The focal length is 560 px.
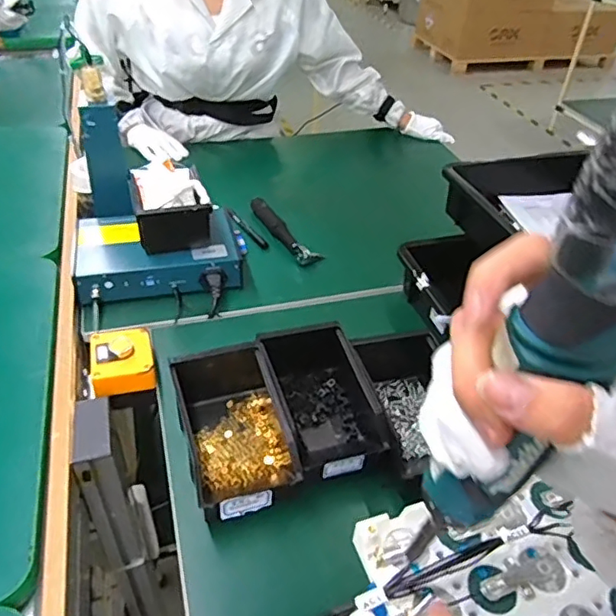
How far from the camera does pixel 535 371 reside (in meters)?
0.207

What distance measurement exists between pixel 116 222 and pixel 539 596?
28.01 inches

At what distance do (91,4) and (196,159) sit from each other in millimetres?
354

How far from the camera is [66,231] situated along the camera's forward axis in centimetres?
85.1

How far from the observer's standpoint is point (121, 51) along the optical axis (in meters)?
1.099

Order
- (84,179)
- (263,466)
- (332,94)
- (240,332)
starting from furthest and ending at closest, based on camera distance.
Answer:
(332,94)
(84,179)
(240,332)
(263,466)

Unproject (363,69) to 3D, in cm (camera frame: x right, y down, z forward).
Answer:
(12.6, -54.3, 126.3)

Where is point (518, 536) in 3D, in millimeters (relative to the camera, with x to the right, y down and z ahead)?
(148, 160, 400)

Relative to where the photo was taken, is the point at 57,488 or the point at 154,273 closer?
the point at 57,488

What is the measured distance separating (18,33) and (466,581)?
1.905 m

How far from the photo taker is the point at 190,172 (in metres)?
0.878

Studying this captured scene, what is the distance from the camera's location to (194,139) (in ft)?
3.939

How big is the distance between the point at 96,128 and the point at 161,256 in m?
0.236

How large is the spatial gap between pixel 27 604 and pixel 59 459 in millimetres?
127

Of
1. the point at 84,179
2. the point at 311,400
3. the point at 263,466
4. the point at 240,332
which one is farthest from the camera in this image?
the point at 84,179

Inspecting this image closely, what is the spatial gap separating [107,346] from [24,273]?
0.238 metres

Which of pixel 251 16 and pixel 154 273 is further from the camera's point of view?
pixel 251 16

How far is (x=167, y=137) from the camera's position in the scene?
3.841 feet

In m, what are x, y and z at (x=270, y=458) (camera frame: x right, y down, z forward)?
(-0.040, 0.163, 0.614)

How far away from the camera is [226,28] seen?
105.2 cm

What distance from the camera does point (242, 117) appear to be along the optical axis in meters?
1.214

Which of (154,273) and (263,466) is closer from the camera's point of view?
(263,466)

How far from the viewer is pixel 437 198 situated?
2.938ft
